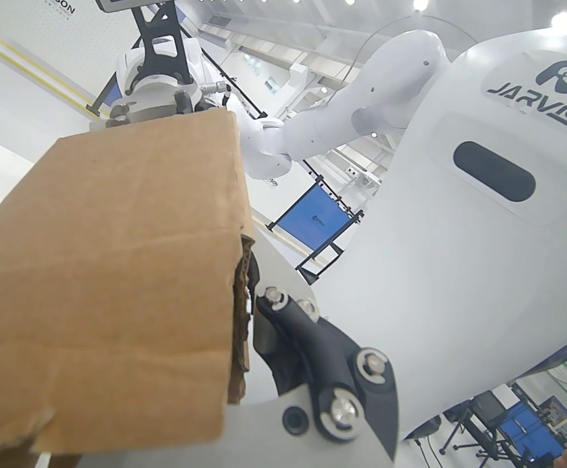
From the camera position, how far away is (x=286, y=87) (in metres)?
5.685

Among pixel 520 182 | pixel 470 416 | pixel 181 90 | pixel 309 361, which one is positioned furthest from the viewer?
pixel 470 416

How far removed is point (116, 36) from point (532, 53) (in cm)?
292.1

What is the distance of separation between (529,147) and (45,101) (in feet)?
9.064

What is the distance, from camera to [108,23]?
1.996m

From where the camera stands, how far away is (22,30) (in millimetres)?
1751

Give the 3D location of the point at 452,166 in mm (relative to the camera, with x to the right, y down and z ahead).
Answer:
(149, -60, 265)

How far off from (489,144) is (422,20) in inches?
231.65

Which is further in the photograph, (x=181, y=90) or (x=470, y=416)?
(x=470, y=416)

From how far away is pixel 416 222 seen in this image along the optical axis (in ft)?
0.970

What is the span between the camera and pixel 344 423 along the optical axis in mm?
61

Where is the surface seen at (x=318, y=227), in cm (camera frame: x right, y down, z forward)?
(54.4, -9.9, 457.4)

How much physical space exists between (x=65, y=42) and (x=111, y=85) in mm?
484

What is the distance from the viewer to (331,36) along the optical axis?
5.712 m

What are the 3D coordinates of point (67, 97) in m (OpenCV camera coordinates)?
(-1.908, -1.221, 2.105)

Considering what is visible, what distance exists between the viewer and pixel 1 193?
349 millimetres

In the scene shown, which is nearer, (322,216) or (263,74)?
(322,216)

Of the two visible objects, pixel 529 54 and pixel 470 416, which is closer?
pixel 529 54

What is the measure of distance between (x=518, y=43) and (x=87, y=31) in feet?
9.652

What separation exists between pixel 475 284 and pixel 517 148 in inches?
4.32

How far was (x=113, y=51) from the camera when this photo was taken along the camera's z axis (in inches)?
84.58

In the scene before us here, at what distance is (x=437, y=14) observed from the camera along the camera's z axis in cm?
442.6

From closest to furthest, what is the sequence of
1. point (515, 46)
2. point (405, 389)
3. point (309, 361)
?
point (309, 361), point (515, 46), point (405, 389)
